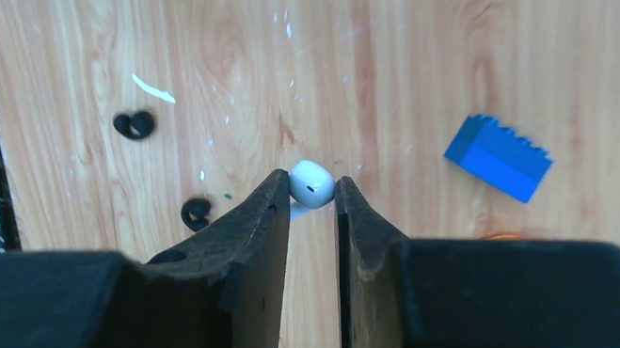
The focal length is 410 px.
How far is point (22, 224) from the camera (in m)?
0.29
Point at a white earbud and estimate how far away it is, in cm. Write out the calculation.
Location: (310, 178)
Edges: (296, 200), (326, 170)
Size in pixels = √((326 − 296)² + (200 − 170)²) = 42 px
Physical size ≈ 1.5 cm
Distance = focal length × physical size / size in pixels = 410 × 1.5 / 42 = 14.6 cm
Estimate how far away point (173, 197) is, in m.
0.30
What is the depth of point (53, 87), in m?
0.28
